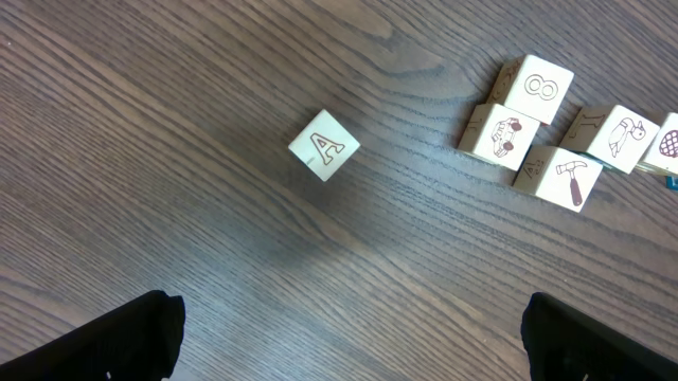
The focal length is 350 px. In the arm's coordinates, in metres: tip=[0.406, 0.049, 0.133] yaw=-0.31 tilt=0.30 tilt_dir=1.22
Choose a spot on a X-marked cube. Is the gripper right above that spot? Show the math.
X-marked cube: pixel (323, 146)
Spot straight below the gripper: (336, 210)
Gap right in the image ≈ -0.008 m
Gap up in the image ≈ 0.044 m
Image right, in the arm's axes = (cos(yaw), sin(yaw)) = (cos(-0.31), sin(-0.31)) = (0.952, -0.305)
Image up, in the arm's axes = (-sin(yaw), cos(yaw)) = (0.305, 0.952)
Move = gap right · image right + gap up · image up = -0.008 · (0.952, -0.305) + 0.044 · (0.305, 0.952) = (0.006, 0.044) m
Target = tip + move = (0.406, 0.049) + (0.006, 0.044) = (0.412, 0.093) m
Length of the move = √(0.006² + 0.044²) = 0.044 m
Lined up (within 0.02 m)? 0.044 ≥ 0.02, so no
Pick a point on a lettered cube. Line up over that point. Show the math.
Lettered cube: pixel (610, 133)
Spot straight below the gripper: (336, 210)
Gap right in the image ≈ 0.156 m
Gap up in the image ≈ 0.052 m
Image right, in the arm's axes = (cos(yaw), sin(yaw)) = (cos(-0.31), sin(-0.31)) = (0.952, -0.305)
Image up, in the arm's axes = (-sin(yaw), cos(yaw)) = (0.305, 0.952)
Move = gap right · image right + gap up · image up = 0.156 · (0.952, -0.305) + 0.052 · (0.305, 0.952) = (0.164, 0.002) m
Target = tip + move = (0.406, 0.049) + (0.164, 0.002) = (0.570, 0.051) m
Length of the move = √(0.164² + 0.002²) = 0.164 m
Lined up to begin with (within 0.02 m)? 0.164 ≥ 0.02, so no
